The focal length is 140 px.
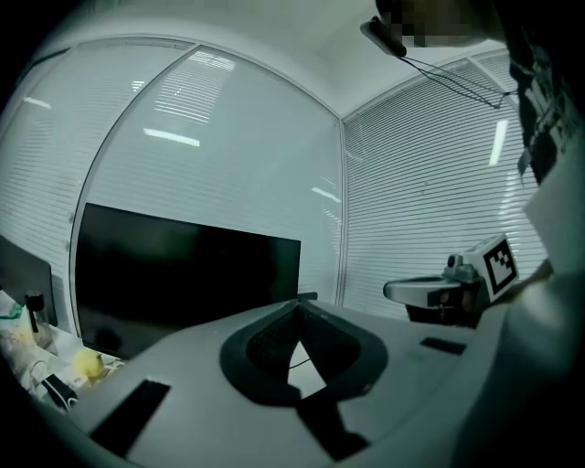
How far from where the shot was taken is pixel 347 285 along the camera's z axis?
2.554 ft

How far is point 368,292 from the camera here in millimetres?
662

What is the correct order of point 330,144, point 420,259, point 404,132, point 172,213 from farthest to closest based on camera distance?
point 330,144 > point 404,132 > point 420,259 > point 172,213

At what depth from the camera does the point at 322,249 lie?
722 millimetres

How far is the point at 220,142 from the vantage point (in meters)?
0.455

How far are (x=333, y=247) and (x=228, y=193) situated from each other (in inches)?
23.52

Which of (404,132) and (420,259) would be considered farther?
(404,132)

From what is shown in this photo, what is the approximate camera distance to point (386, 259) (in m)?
0.622

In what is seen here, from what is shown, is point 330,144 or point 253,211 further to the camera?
point 330,144

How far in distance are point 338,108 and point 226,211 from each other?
1.266 m

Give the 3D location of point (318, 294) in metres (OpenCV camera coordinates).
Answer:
(0.124, 0.322, 0.685)

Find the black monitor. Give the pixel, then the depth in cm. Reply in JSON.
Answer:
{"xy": [184, 275], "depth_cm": 24.0}

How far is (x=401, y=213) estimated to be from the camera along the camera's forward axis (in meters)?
0.583

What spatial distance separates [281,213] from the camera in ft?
1.951

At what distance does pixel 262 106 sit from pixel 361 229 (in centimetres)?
88.0

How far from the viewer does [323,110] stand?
0.866 m

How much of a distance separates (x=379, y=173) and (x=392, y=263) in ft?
1.683

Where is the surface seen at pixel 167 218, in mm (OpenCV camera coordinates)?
(-273, -32, 234)
